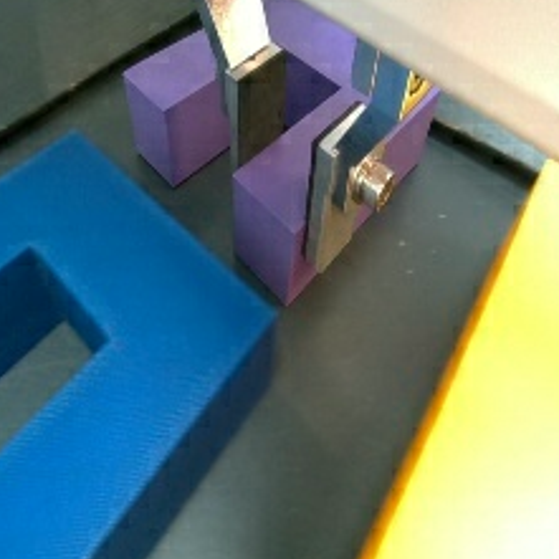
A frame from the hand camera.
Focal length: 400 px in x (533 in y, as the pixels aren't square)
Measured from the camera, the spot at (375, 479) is 0.122 metres away.
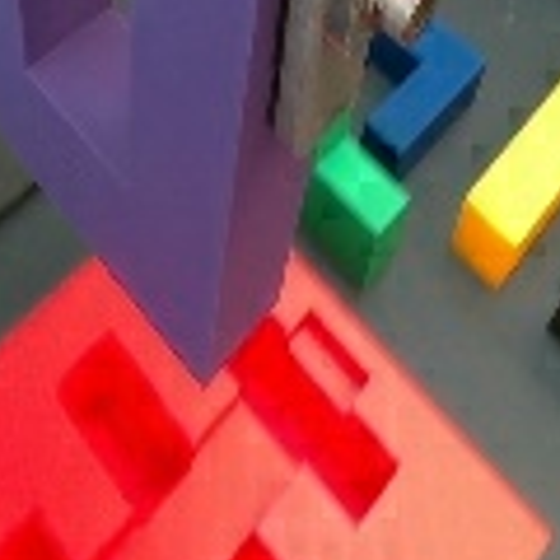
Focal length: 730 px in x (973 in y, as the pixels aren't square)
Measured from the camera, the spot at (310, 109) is 0.130 metres away.
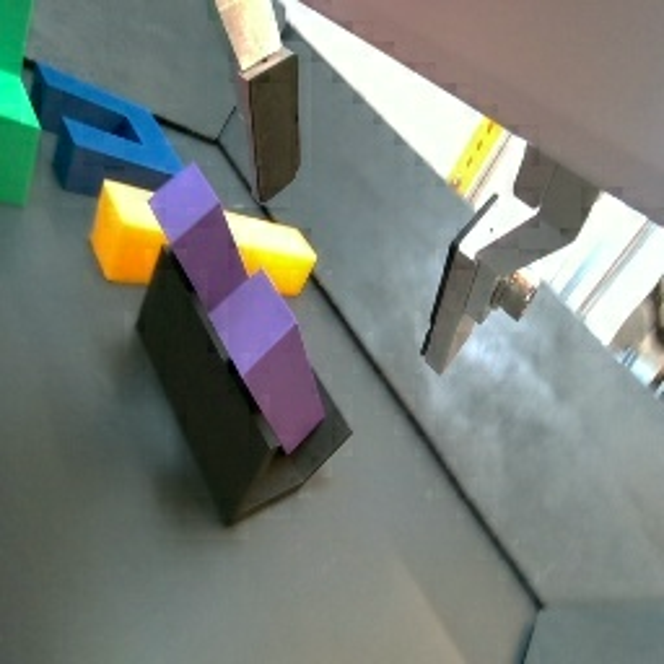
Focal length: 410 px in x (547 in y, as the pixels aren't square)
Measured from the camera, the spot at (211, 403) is 0.216 metres away.
